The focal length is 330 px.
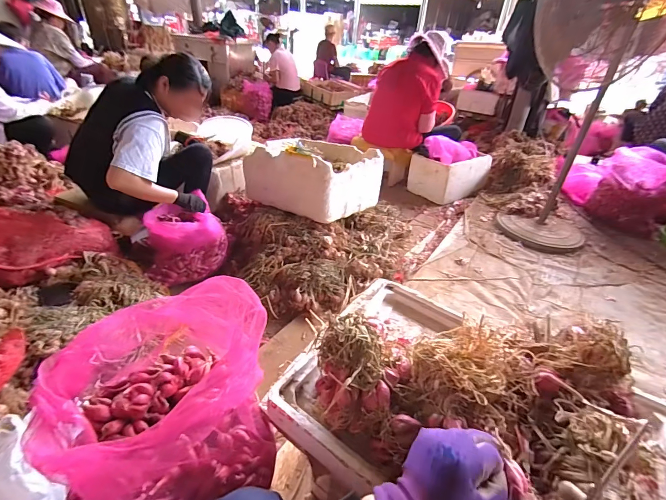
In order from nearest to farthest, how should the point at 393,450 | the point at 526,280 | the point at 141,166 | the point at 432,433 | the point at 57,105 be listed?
the point at 432,433 → the point at 393,450 → the point at 141,166 → the point at 526,280 → the point at 57,105

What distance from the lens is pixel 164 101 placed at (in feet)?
4.115

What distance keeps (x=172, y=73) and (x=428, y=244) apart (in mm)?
1323

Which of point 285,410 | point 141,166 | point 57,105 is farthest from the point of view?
point 57,105

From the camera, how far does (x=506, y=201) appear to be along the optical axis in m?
2.004

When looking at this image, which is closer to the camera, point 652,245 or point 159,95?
point 159,95

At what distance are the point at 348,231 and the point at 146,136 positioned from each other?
2.945 feet

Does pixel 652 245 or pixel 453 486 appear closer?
pixel 453 486

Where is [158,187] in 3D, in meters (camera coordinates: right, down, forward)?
(-0.651, -0.232, 1.238)

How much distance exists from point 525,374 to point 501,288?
1.003m

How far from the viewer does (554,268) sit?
5.092ft

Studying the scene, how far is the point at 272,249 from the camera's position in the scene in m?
1.363

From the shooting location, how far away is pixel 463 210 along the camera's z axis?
2016mm

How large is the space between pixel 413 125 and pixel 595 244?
123.8cm

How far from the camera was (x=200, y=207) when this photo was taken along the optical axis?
1374 millimetres

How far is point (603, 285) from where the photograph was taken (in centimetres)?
146.4

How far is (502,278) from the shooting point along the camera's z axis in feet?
4.736

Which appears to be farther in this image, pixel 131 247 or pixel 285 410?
pixel 131 247

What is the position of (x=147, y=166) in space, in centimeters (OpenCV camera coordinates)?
(-66.7, -30.2, 119.4)

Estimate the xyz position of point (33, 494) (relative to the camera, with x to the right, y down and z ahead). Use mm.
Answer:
(-520, 425, 576)

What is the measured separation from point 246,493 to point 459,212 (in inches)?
74.90

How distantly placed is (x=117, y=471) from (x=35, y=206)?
1274 mm

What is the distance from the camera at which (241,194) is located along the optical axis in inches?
73.19
